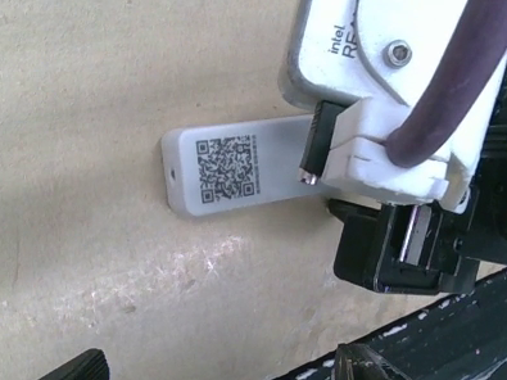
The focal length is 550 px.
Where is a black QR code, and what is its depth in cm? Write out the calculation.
Position in the image: (223, 154)
Edge pixels: (225, 138), (231, 198)
Apparent span = √((231 − 225)² + (198 − 138)²) = 60 px
True span ≈ 2.5 cm
Depth = focal length × true span ÷ apparent span = 550 × 2.5 ÷ 60 = 22.9 cm
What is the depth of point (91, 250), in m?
0.225
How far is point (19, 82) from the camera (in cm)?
20.0
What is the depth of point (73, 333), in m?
0.227
